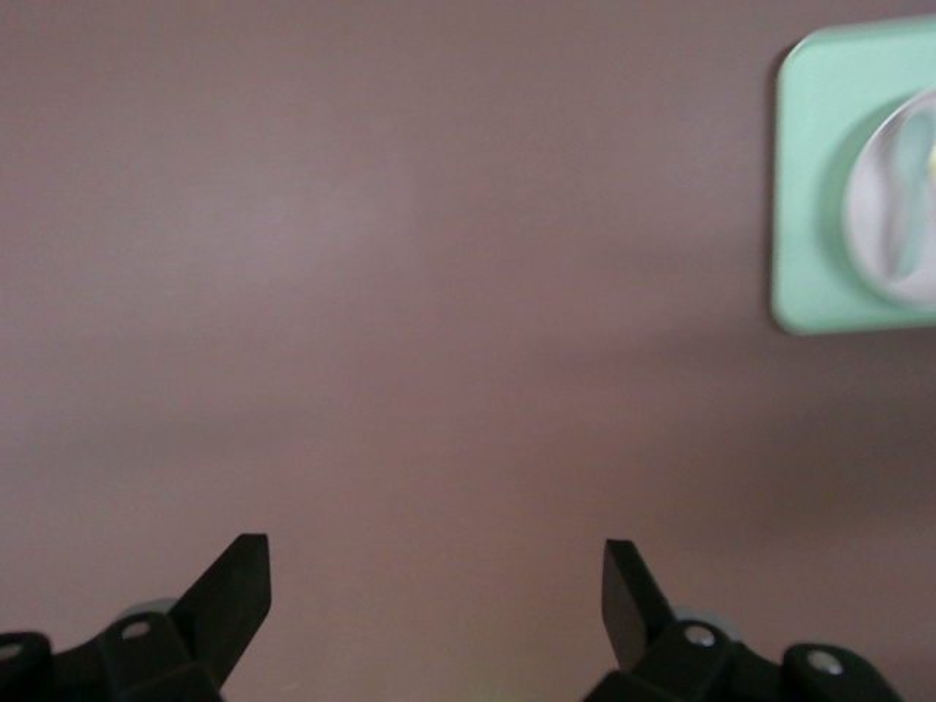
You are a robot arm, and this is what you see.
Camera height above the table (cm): 56.1
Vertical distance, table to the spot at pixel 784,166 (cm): 0.0
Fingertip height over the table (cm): 41.5
